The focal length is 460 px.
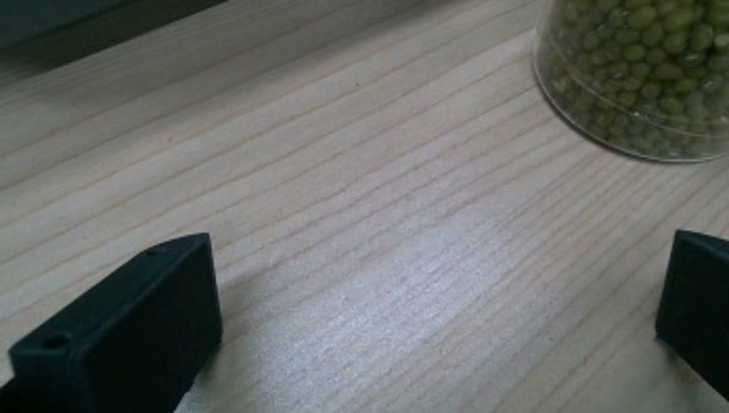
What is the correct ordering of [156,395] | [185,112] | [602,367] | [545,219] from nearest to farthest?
1. [156,395]
2. [602,367]
3. [545,219]
4. [185,112]

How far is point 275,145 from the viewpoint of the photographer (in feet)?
0.483

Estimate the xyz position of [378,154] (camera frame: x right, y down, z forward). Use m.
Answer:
(0.005, -0.016, 0.144)

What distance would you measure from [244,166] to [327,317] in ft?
0.183

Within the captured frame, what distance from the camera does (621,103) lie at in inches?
4.79

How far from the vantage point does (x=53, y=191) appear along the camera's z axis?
0.143 m

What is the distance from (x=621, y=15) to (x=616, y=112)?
28 millimetres

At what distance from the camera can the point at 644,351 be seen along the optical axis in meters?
0.110

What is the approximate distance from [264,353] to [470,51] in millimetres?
122

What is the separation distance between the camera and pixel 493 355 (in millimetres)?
112

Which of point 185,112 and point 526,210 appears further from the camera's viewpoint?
point 185,112

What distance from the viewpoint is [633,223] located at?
0.418 feet

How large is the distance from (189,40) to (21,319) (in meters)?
0.107

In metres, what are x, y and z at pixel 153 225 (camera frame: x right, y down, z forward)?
(-0.062, 0.006, 0.136)

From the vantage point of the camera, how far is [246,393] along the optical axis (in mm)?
112

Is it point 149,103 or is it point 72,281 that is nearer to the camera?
point 72,281

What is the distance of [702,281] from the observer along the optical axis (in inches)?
3.06

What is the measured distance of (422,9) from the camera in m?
0.174

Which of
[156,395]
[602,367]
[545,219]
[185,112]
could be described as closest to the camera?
[156,395]

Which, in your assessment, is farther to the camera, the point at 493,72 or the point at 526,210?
the point at 493,72

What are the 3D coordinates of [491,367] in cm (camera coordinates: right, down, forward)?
(3.2, 4.1, 11.1)

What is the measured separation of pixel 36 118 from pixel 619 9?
179 mm

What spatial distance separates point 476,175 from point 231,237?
0.247ft
